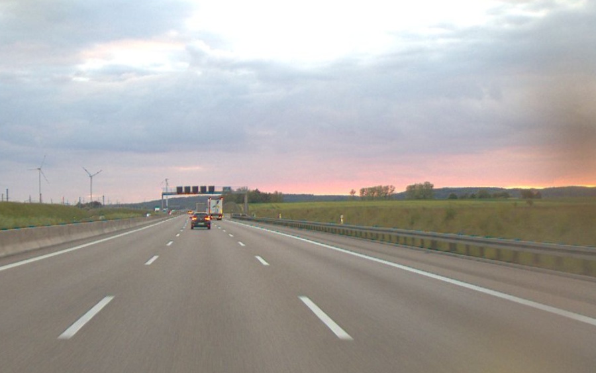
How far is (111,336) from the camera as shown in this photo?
13030 millimetres

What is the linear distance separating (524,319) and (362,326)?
2.64m

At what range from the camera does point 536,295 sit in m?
20.2

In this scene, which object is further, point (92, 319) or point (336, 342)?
point (92, 319)

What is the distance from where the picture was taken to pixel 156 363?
1073 centimetres

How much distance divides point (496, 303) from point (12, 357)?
9864 millimetres

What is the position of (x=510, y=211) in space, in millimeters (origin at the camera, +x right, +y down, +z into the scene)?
(8968, 1032, 45858)

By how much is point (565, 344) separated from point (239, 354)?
161 inches

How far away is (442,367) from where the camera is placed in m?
10.8

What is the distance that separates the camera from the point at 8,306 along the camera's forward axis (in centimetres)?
1658

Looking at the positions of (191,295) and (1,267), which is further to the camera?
(1,267)

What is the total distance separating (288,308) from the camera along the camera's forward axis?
17126mm

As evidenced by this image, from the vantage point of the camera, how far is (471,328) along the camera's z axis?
14.5m

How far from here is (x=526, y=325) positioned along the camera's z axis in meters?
15.0

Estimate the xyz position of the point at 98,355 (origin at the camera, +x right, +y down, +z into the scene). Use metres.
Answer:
(-2.13, 1.71, 11.26)

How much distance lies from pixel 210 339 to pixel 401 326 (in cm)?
306

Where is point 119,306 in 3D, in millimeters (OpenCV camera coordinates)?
(-2874, 1843, 17046)

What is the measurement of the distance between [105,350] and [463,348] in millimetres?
4058

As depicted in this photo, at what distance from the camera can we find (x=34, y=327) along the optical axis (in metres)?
13.8

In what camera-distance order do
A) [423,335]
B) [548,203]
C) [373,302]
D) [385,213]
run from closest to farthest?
[423,335] < [373,302] < [548,203] < [385,213]

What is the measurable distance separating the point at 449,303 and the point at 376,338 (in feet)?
18.7

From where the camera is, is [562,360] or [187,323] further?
[187,323]

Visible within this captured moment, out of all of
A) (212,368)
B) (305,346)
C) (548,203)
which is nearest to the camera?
(212,368)
